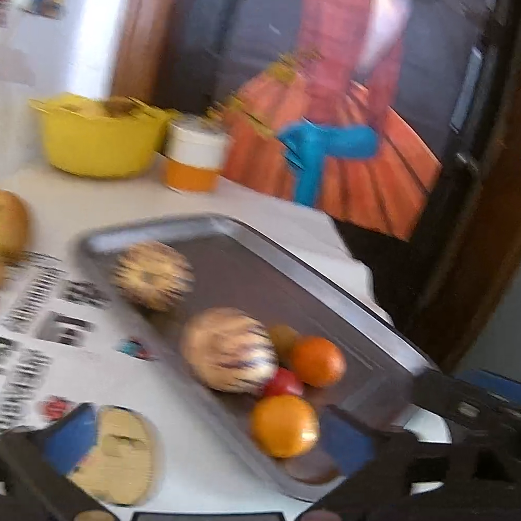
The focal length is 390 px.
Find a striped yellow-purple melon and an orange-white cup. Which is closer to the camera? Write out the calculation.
Striped yellow-purple melon: at (228, 349), depth ~ 21.4 cm
Orange-white cup: at (197, 145), depth ~ 47.7 cm
Depths: 21.4 < 47.7
Closer to the camera: striped yellow-purple melon
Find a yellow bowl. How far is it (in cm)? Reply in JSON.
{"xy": [84, 143], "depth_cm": 43.5}
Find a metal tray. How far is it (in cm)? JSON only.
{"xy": [240, 270], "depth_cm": 37.1}
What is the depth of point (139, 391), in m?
0.22
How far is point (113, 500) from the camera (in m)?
0.16
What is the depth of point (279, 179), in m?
0.86
